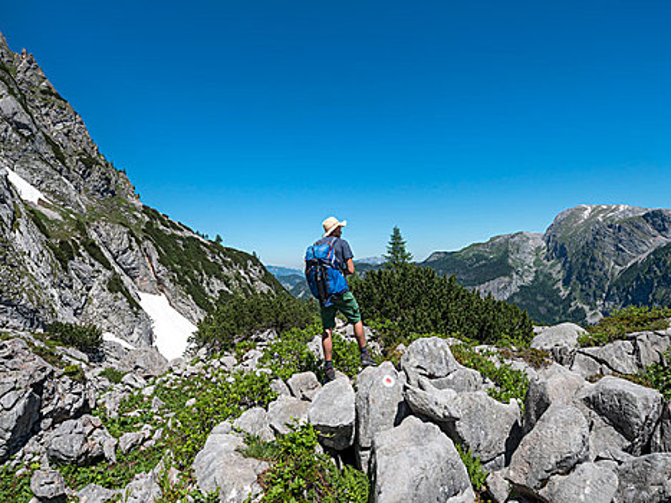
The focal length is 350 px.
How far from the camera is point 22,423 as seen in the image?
8.14m

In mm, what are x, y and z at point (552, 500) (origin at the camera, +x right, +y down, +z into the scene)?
(2577, 2951, 3999)

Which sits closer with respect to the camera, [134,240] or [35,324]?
[35,324]

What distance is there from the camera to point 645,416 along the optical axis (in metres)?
4.57

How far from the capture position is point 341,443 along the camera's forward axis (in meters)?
5.54

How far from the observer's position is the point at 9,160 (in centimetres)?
5892

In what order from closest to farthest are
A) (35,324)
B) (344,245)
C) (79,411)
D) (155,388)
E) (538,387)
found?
(538,387)
(344,245)
(79,411)
(155,388)
(35,324)

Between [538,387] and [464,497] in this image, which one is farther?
[538,387]

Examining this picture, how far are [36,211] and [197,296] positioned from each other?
26265 millimetres

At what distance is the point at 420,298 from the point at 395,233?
35.2 meters

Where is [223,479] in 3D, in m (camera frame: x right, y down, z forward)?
(-1.57, 3.24, 4.98)

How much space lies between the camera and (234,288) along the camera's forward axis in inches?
3089

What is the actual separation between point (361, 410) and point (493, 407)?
204cm

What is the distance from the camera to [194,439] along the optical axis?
21.8 ft

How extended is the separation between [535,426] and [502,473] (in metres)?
0.79

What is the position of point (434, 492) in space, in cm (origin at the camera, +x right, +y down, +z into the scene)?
(121, 291, 415)

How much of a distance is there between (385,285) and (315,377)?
6.37m

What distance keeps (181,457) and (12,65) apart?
103570 mm

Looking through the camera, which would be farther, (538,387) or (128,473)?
(128,473)

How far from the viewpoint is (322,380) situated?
7.84m

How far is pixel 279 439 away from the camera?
5.52 metres

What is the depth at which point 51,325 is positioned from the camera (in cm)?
3125

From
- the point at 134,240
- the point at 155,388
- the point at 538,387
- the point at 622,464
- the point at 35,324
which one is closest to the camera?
the point at 622,464
